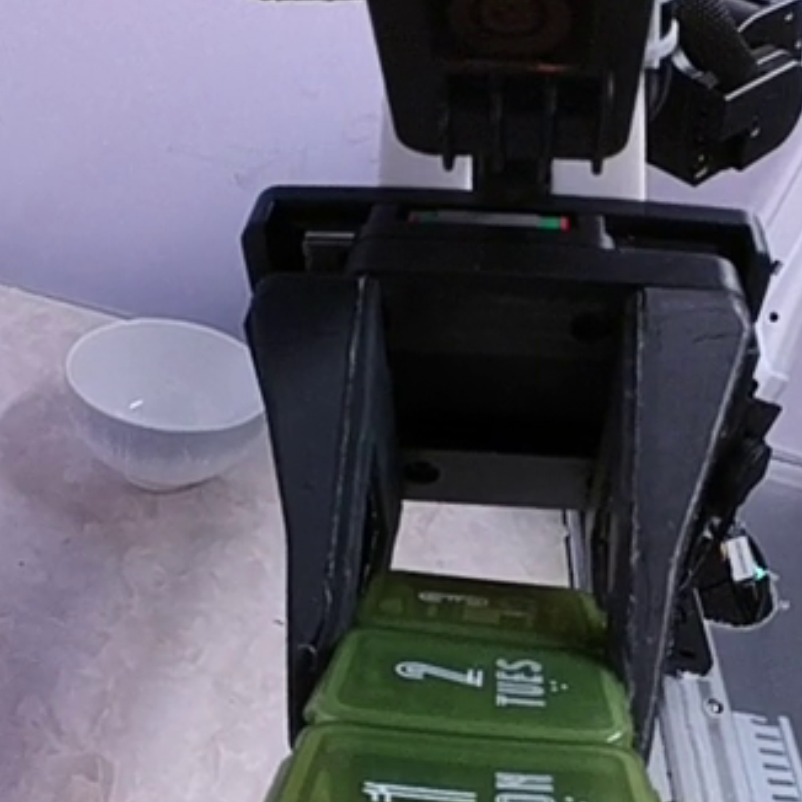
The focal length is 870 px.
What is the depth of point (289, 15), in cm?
58.7
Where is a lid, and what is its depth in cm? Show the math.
Pixel: (412, 680)
Opposite edges: (328, 673), (625, 698)
Size in pixels = sqrt((625 - 328)^2 + (698 - 673)^2) = 298 px
True size: about 3.7 cm
Depth = focal length * true size / size in pixels = 870 * 3.7 / 298 = 10.8 cm
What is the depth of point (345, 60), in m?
0.60
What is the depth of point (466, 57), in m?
0.15
